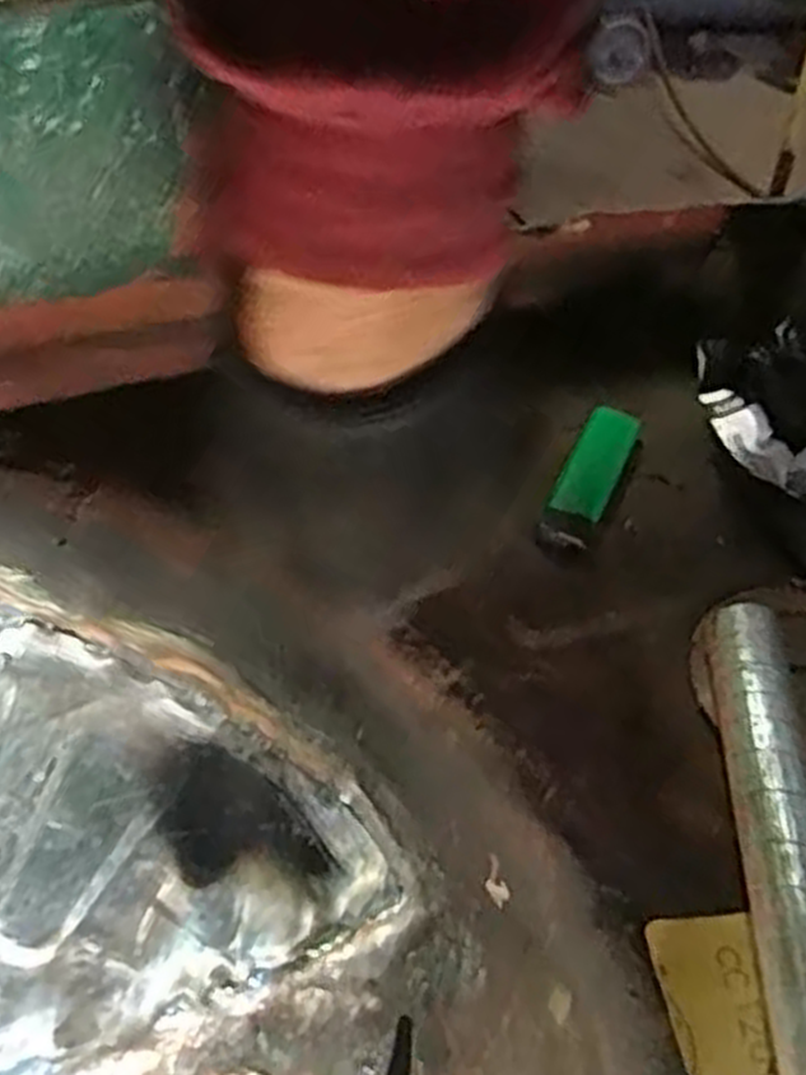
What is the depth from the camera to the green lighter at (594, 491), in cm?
43.8
